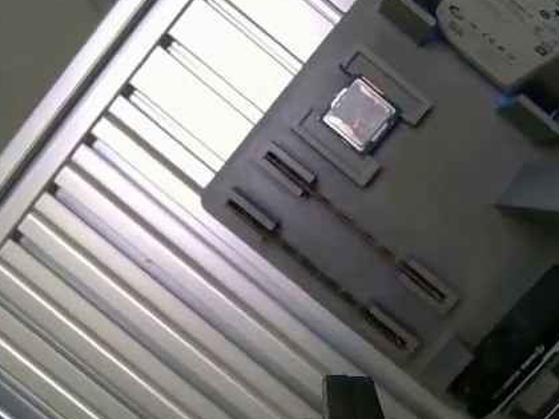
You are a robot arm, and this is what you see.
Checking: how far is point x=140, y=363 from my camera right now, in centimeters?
~34.6 cm
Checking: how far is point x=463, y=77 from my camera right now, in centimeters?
~31.3 cm
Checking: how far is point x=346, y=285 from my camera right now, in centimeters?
~32.4 cm
